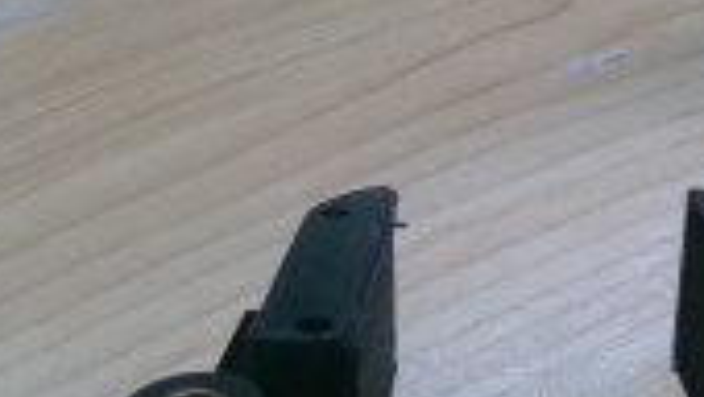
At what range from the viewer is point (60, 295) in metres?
0.155

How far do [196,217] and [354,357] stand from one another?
9.7cm

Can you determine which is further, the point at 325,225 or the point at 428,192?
the point at 428,192

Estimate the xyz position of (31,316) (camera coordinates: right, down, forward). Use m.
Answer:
(-0.051, 0.019, 0.152)

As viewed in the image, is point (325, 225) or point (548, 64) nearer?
point (325, 225)

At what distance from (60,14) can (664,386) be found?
0.491ft

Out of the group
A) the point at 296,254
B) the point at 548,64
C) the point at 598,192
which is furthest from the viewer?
the point at 548,64

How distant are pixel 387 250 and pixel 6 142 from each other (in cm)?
11.1

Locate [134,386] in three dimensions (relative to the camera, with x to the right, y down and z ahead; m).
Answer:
(-0.033, 0.029, 0.143)

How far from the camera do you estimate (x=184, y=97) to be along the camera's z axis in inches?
7.37

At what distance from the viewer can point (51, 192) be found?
171mm

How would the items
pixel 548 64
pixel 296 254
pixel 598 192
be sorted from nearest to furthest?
pixel 296 254 → pixel 598 192 → pixel 548 64

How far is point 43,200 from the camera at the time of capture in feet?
0.554

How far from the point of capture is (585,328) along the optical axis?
14.7 centimetres

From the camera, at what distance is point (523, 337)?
0.146m

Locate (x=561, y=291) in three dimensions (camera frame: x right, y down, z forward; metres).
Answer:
(0.037, 0.016, 0.153)

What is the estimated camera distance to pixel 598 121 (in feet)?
0.592

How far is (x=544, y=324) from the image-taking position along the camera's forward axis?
0.148 m

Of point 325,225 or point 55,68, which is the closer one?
point 325,225

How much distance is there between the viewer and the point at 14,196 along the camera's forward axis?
0.170 m

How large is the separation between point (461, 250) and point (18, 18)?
11.3 centimetres

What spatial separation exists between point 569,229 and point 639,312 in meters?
0.021

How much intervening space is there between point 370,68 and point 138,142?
5.0 cm
